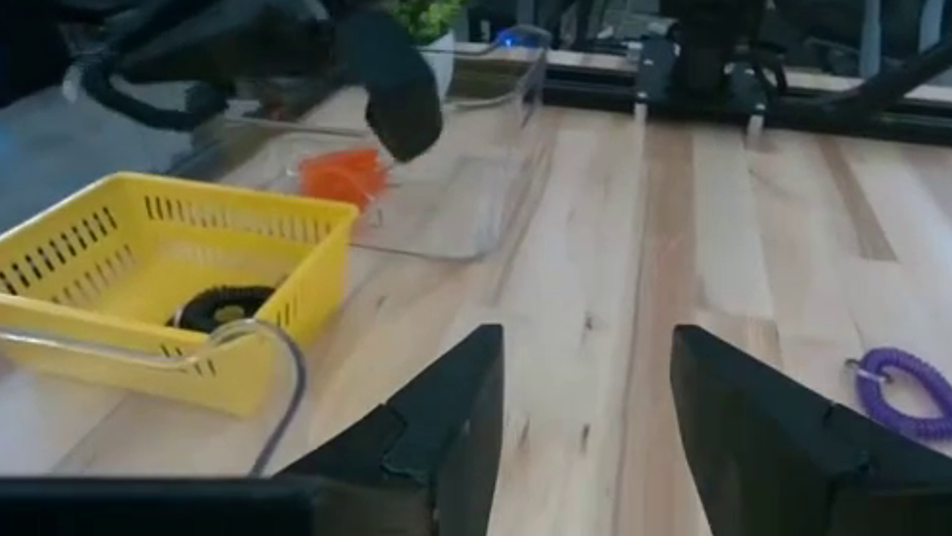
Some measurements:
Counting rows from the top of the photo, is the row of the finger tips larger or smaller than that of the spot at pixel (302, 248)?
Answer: Larger.
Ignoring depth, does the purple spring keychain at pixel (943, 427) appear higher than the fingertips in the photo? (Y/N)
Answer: N.
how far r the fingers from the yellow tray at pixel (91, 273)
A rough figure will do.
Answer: 0.33 meters.
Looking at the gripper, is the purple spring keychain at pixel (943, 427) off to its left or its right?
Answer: Right.
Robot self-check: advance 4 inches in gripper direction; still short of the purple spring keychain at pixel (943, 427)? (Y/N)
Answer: Y.
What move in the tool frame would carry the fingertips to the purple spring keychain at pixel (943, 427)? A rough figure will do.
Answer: Right: 0.17 meters, down: 0.12 meters, forward: 0.14 meters.
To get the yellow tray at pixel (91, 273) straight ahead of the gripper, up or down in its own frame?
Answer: Down.
